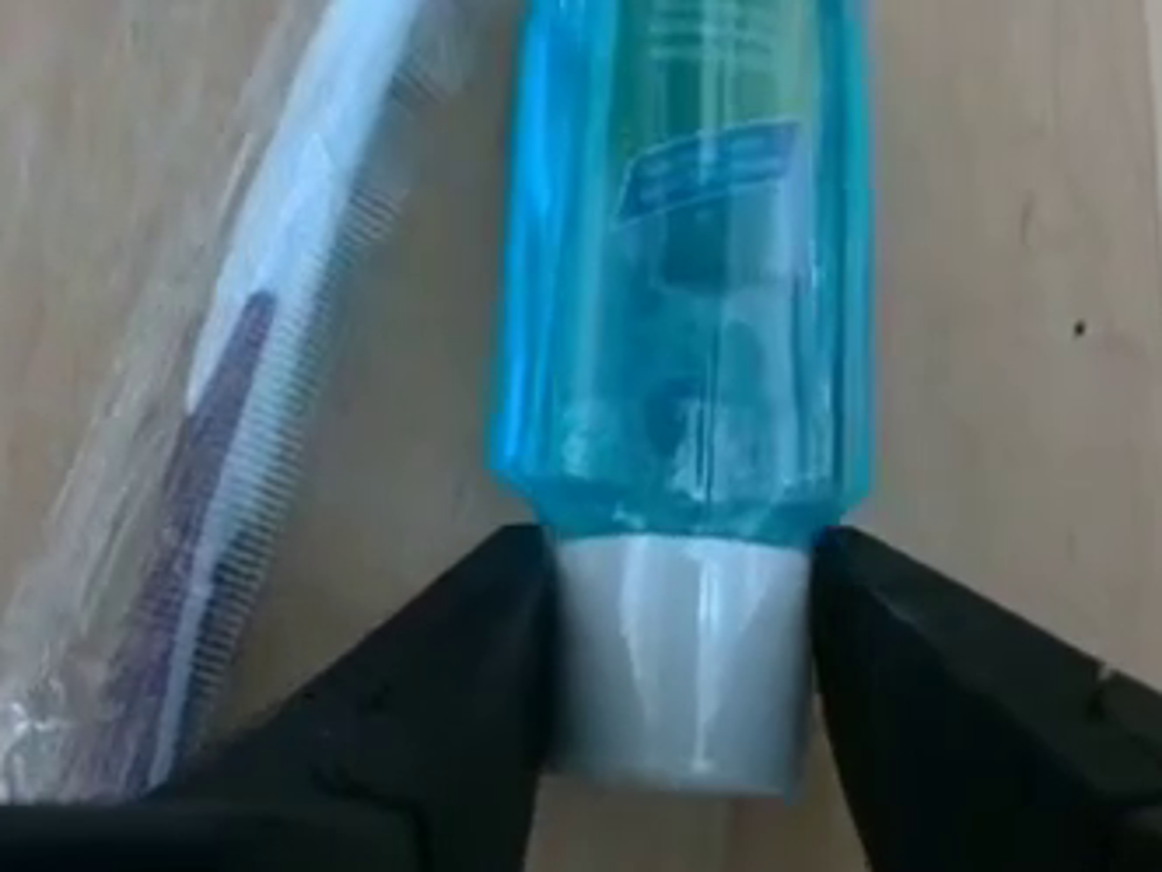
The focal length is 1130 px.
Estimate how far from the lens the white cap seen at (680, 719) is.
About 8.8 cm.
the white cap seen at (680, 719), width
That'd be about 2.0 cm.
